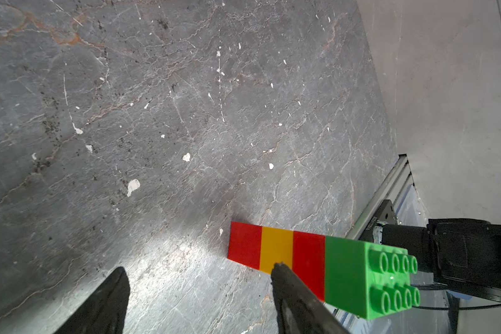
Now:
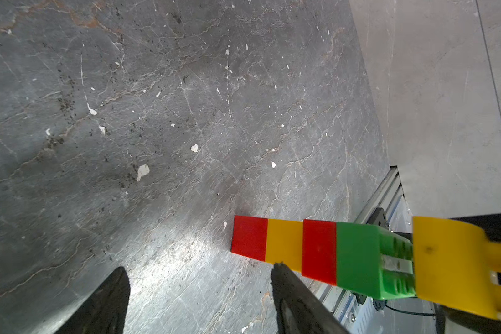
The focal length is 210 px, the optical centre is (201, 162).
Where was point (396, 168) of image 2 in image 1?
[405, 156]
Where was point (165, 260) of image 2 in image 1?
[159, 273]
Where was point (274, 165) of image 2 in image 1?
[271, 166]
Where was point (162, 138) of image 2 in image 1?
[152, 151]
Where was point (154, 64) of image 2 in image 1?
[141, 75]
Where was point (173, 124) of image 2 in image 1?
[163, 135]
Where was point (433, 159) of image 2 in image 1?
[445, 146]
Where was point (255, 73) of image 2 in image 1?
[249, 73]
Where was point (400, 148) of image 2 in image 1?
[409, 136]
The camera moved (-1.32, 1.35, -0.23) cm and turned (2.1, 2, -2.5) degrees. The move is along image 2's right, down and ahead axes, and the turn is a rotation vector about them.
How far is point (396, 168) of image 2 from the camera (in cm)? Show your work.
Same point in image 1: (405, 156)
Lens distortion: small
Without the rotation = (405, 156) rotated by (-2.1, -2, 2.5) degrees = (391, 172)
Disparity in x = 391 - 396 = -5 px, too small to triangulate
Depth ~ 55.0 cm
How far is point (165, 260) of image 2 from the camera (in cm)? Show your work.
Same point in image 1: (159, 273)
Lens distortion: small, but non-square pixels can throw off triangulation
Depth ~ 15.5 cm
